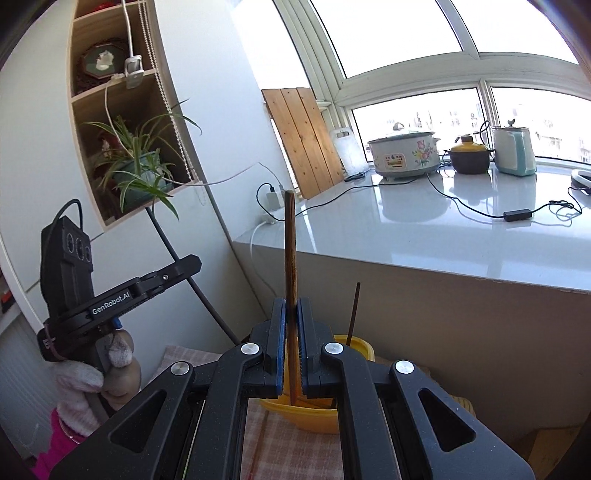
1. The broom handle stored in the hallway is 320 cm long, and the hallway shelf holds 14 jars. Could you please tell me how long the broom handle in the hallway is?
320 cm
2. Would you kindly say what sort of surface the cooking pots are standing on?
A glossy white countertop by a window
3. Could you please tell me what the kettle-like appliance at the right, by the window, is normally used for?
Boiling water
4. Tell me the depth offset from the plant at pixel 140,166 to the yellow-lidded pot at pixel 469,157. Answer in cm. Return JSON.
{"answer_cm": 14.9}
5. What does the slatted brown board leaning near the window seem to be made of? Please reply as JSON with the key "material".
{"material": "wood"}
